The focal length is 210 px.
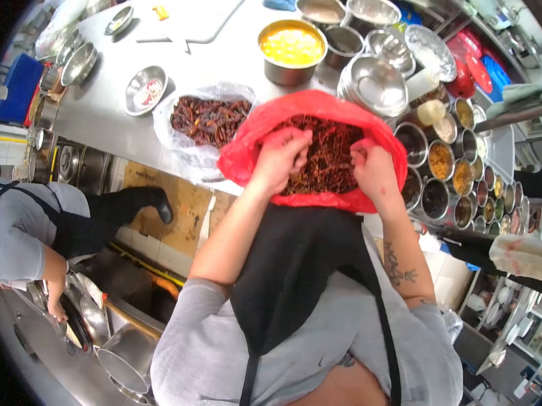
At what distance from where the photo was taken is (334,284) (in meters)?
0.247

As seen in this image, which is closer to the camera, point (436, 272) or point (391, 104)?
point (391, 104)

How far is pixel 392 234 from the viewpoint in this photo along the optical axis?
0.316m

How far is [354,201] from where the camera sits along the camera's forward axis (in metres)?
0.403

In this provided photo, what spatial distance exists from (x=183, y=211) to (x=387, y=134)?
1.340 metres

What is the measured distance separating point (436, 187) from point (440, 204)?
0.178ft

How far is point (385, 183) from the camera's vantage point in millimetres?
312

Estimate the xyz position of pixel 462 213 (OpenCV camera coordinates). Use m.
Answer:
(0.579, 0.034, 0.435)

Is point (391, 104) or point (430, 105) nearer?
point (430, 105)

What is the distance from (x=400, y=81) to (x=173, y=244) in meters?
1.543

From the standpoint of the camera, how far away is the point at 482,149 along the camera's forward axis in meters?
0.601

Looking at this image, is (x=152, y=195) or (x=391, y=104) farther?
(x=152, y=195)

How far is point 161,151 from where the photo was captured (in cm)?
52.6

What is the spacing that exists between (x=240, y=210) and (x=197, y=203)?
106.8 centimetres

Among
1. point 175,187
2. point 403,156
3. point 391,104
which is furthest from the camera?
point 175,187

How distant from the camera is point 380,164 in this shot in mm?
315

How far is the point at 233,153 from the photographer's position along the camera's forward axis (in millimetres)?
325

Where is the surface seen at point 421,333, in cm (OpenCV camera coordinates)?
(18.7, 17.1, 17.5)

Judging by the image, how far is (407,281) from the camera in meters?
0.299

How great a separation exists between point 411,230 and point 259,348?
0.310m

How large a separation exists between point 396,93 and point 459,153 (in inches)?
10.78

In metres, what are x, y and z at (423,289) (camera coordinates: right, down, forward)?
(0.279, 0.164, 0.286)

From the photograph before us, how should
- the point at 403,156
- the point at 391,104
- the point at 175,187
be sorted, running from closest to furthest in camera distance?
the point at 403,156 < the point at 391,104 < the point at 175,187
